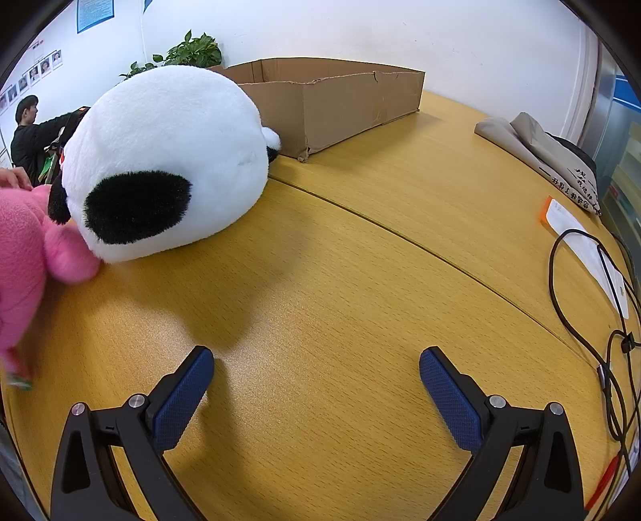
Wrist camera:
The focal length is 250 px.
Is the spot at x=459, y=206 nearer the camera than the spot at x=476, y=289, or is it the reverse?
the spot at x=476, y=289
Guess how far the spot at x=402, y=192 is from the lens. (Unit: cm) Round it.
20cm
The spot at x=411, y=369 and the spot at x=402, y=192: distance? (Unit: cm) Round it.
15cm
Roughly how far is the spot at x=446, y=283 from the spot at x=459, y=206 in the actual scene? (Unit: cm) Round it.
10cm
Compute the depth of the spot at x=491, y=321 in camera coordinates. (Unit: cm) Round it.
13cm
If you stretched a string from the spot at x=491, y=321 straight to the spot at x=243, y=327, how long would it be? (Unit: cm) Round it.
16cm
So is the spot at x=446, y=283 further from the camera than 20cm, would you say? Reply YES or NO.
NO
